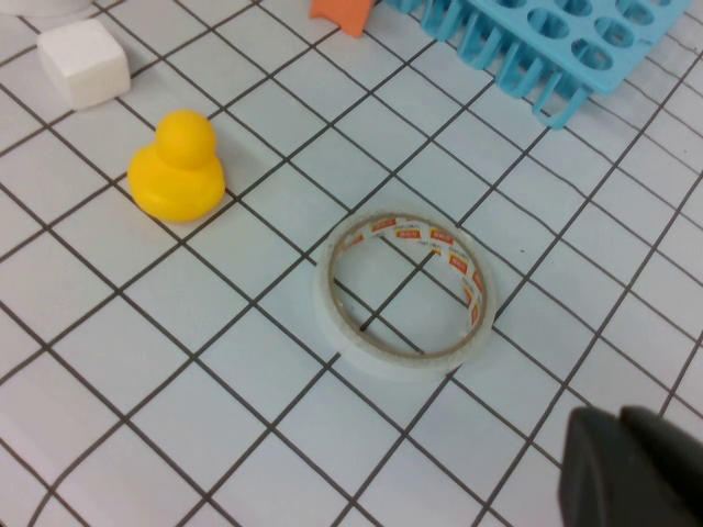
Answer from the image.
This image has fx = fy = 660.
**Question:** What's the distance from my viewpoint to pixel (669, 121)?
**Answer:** 46.8 cm

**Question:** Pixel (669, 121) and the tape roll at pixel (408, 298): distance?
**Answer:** 25.7 cm

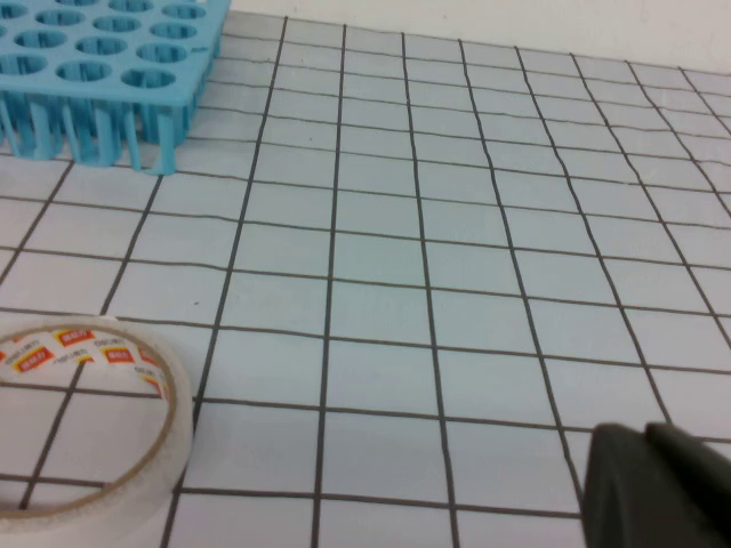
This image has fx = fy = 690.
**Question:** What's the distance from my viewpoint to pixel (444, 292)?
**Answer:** 34.0 cm

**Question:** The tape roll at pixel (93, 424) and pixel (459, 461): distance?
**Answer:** 13.7 cm

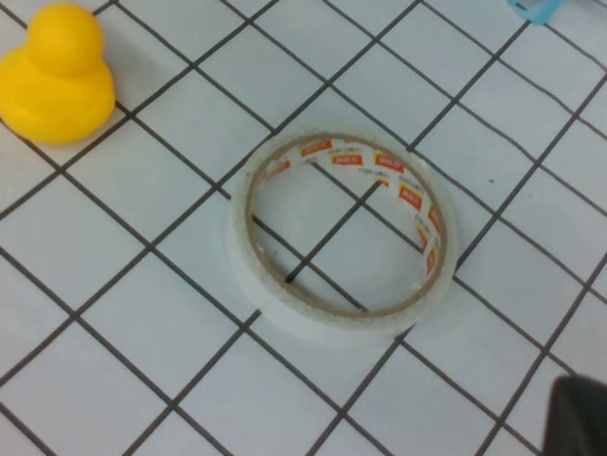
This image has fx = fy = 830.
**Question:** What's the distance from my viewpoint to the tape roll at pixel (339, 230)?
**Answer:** 34.9 cm

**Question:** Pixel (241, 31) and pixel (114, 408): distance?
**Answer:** 18.5 cm

